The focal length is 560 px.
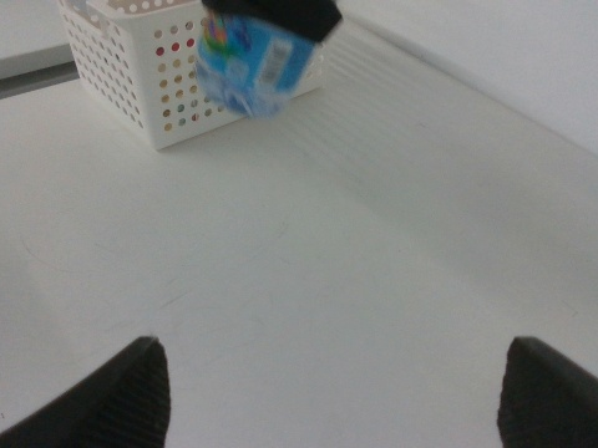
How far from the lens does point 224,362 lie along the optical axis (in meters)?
0.408

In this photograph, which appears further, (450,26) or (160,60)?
(450,26)

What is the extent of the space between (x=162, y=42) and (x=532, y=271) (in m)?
0.380

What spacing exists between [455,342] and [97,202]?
34.2 centimetres

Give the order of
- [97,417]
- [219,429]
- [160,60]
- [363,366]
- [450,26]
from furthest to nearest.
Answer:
[450,26] > [160,60] > [363,366] > [219,429] > [97,417]

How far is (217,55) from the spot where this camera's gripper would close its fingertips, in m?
0.223

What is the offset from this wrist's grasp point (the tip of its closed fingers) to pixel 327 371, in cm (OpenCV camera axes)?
(1.2, 7.5, 28.7)

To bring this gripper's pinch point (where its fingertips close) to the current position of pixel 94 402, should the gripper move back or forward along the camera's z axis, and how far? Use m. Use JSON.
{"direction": "back", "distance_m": 0.031}

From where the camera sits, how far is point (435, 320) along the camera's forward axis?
17.41 inches

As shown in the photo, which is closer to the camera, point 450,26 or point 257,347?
point 257,347

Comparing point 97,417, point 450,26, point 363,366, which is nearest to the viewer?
point 97,417

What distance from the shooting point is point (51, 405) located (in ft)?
0.290

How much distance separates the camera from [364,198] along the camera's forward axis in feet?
1.807

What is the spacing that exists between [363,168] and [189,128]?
0.185m

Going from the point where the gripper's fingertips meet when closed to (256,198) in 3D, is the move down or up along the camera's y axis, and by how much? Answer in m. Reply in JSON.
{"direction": "up", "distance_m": 0.056}

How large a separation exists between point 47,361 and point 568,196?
1.610ft

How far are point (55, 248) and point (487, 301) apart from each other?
36.4cm

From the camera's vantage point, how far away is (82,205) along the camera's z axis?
1.725ft

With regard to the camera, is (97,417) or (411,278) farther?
(411,278)

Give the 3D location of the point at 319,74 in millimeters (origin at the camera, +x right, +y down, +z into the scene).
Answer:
(25, -185, 693)

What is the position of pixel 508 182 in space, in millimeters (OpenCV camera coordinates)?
(215, -43, 576)

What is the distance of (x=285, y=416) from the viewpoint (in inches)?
14.88

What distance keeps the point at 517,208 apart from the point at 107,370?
51.1 cm

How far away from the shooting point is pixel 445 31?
0.710 metres

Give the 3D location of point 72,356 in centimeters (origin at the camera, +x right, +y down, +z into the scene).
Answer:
(-16.1, 9.5, 40.7)

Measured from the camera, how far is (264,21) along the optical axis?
0.282m

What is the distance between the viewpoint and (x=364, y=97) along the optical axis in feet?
2.275
